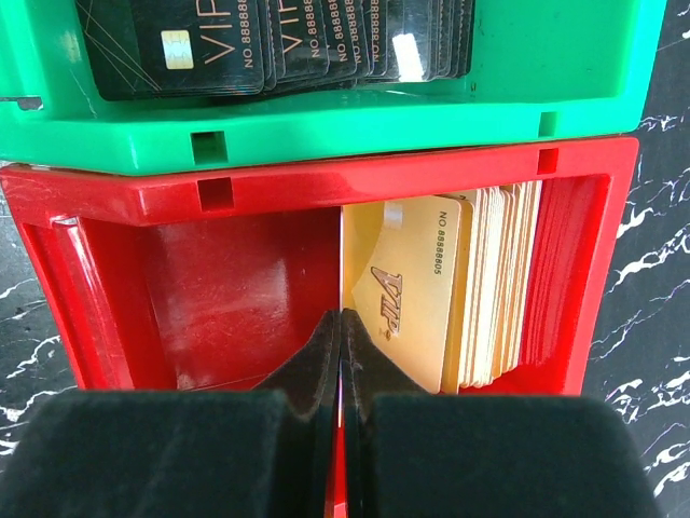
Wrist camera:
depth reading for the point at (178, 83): 13.6 centimeters
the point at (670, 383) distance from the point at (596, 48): 32.1 centimeters
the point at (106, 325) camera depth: 12.7 centimeters
